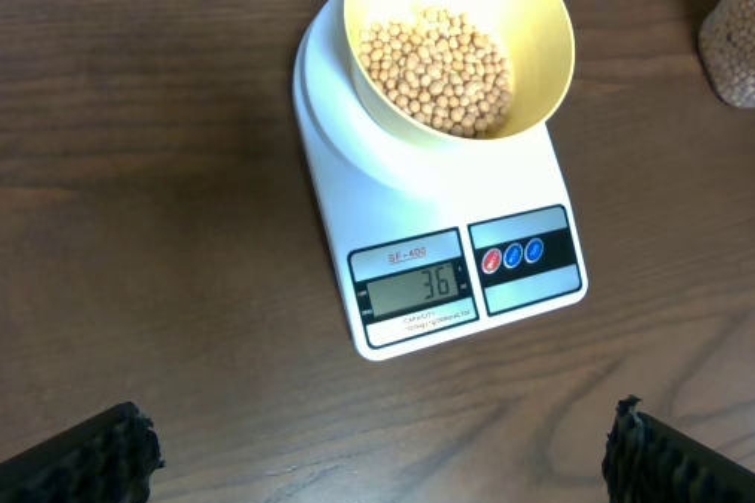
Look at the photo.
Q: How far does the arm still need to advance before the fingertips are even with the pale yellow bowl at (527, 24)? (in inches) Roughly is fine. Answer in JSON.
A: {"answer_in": 9}
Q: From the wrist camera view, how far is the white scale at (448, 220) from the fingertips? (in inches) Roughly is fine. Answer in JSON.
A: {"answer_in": 8}
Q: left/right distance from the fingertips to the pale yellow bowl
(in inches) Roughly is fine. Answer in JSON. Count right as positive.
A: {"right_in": 3}
